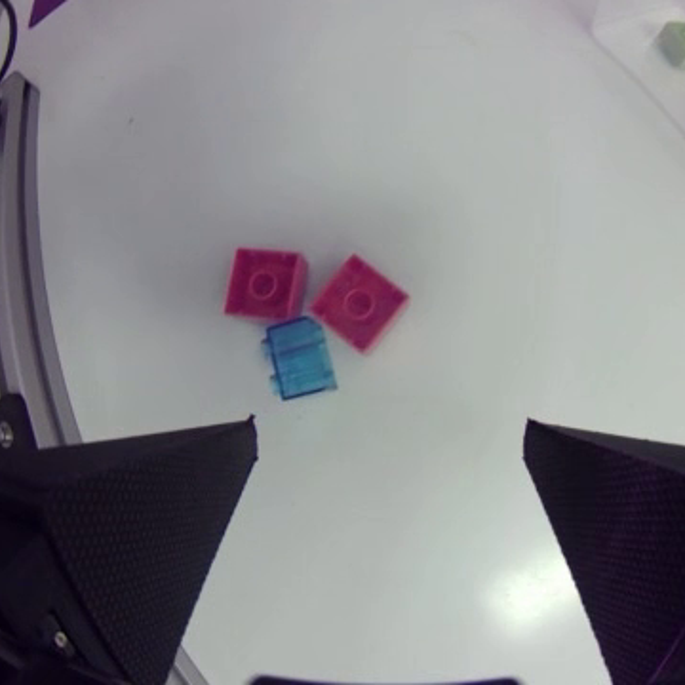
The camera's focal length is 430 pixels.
i wonder if the blue brick is wider than 4.7 cm
nope
